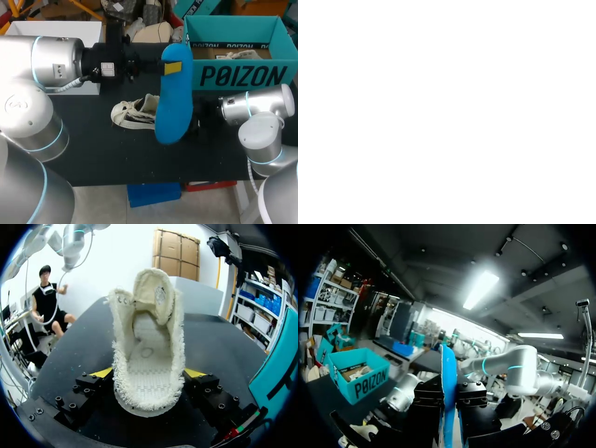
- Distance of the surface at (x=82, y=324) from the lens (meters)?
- 0.238 m
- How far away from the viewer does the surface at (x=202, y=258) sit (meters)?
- 1.181 m
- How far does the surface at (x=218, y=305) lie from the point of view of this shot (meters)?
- 0.404 m
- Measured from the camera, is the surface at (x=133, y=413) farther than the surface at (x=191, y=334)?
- no
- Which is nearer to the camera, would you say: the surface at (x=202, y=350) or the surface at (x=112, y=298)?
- the surface at (x=112, y=298)
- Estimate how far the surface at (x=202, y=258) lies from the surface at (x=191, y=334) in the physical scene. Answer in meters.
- 1.853 m
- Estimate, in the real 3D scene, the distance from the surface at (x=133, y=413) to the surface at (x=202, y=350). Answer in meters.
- 0.171 m
